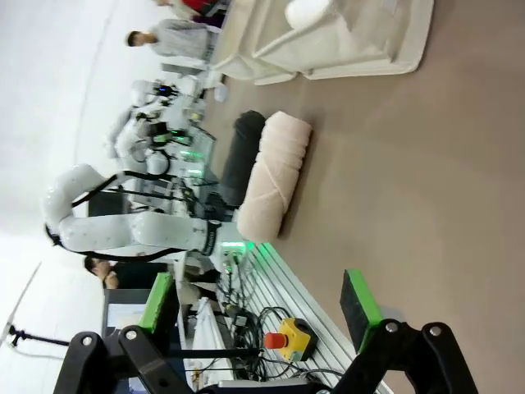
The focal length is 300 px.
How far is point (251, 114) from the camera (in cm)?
64.0
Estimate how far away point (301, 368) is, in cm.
62.4
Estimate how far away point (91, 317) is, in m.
2.80
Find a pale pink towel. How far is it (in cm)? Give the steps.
Position in the image: (285, 139)
Opposite edges: (254, 240), (292, 116)
Span in pixels = √((292 − 254)² + (240 − 116)²) = 130 px
Actual span ≈ 21.3 cm
Depth = focal length × actual span / span in pixels = 300 × 21.3 / 130 = 49.2 cm
